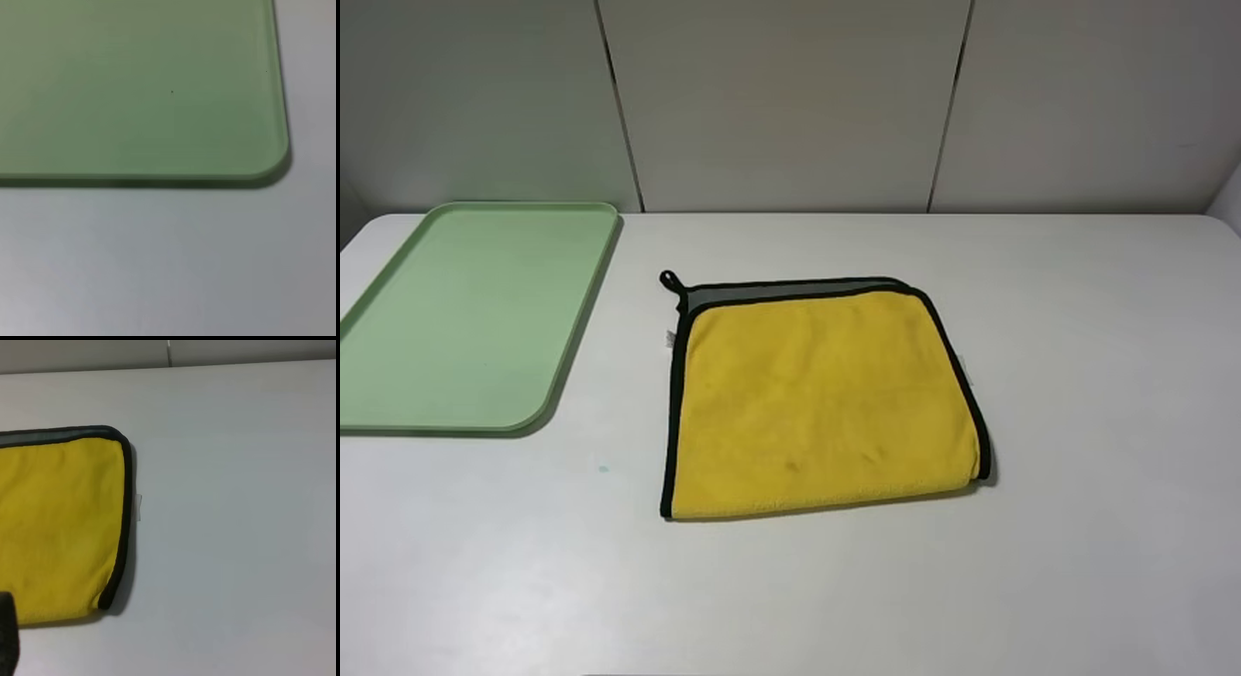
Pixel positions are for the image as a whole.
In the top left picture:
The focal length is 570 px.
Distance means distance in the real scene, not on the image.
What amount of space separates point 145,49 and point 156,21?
33 millimetres

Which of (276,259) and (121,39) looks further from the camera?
(121,39)

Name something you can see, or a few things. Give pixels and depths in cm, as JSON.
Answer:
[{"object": "tray", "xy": [113, 68], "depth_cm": 46.1}]

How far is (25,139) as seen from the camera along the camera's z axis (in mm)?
427

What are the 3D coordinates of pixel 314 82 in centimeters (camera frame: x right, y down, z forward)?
(11.3, -6.6, 44.8)

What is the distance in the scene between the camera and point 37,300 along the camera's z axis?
36.2 centimetres

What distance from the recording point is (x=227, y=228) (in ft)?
1.262

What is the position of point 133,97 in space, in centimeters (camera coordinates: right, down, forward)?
(-2.7, -5.5, 44.5)

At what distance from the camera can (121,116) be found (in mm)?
436

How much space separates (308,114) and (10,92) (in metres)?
0.230

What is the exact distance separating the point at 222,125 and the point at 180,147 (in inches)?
1.45

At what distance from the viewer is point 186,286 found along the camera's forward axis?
0.364m

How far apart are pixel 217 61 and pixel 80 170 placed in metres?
0.143

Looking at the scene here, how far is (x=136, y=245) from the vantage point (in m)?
0.380

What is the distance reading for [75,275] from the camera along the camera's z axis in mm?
371

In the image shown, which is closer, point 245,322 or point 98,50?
point 245,322

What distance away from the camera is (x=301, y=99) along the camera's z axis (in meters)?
0.440
